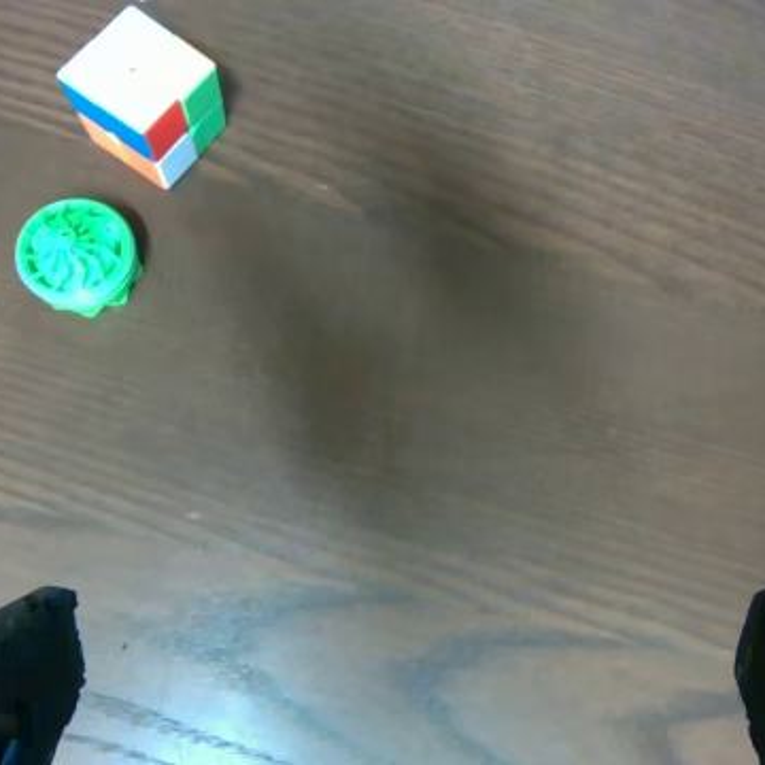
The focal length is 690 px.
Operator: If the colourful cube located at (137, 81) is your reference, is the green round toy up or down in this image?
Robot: down
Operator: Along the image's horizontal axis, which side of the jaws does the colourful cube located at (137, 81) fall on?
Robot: left
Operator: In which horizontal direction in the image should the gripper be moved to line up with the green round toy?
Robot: left
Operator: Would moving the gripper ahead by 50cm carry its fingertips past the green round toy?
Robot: yes
